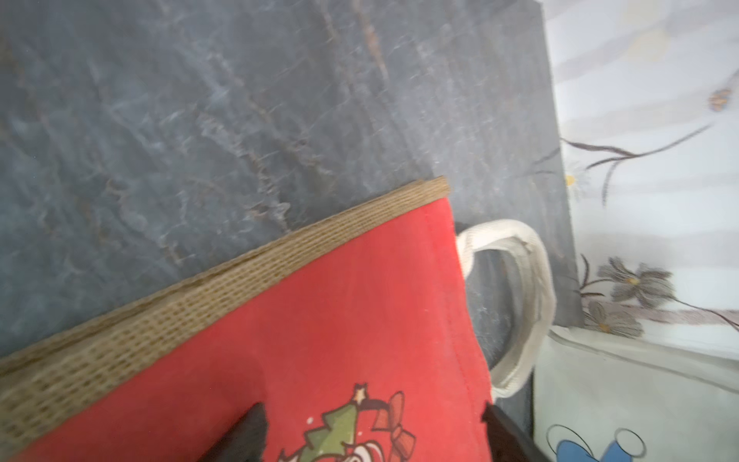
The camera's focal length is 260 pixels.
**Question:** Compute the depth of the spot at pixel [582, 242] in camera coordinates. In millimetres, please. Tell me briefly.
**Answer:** Approximately 454 mm.

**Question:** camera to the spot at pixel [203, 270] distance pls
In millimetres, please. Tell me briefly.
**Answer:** 99 mm, roughly.

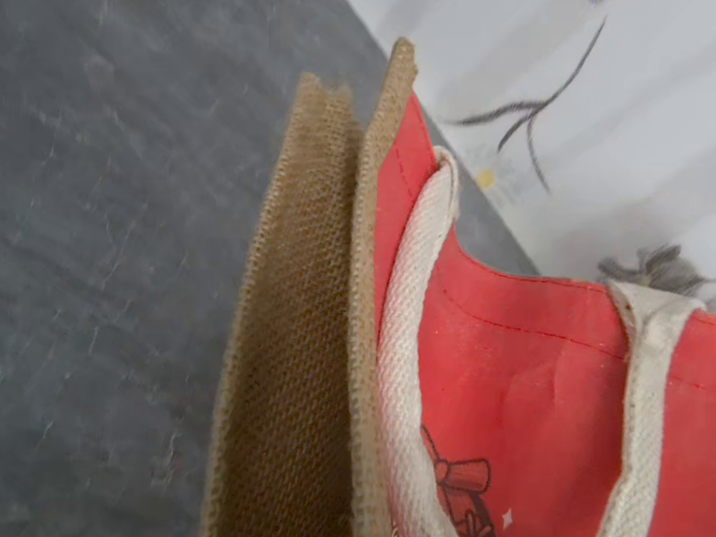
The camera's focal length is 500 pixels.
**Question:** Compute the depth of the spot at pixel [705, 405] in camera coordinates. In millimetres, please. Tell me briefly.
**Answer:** Approximately 145 mm.

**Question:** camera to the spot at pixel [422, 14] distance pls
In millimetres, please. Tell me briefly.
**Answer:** 491 mm, roughly.

